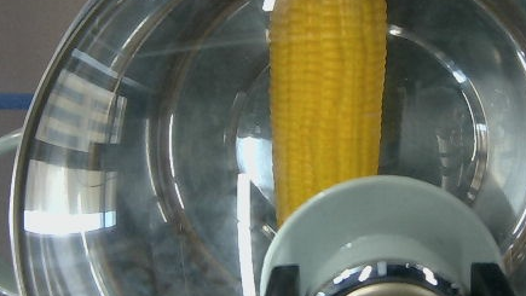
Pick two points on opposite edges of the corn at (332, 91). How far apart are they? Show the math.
Physical span ~ 4.8 cm
Edge pixels: (271, 91), (381, 91)
Span in the image = 381 - 271 = 110 px
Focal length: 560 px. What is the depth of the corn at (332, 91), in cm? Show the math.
Depth = focal length * physical span / span in the image = 560 * 4.8 / 110 = 24.4 cm
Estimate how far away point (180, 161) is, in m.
0.302
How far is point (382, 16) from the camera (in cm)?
24.0
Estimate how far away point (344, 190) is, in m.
0.153
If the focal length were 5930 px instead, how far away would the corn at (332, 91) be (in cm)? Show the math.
Depth = focal length * physical span / span in the image = 5930 * 4.8 / 110 = 258.8 cm
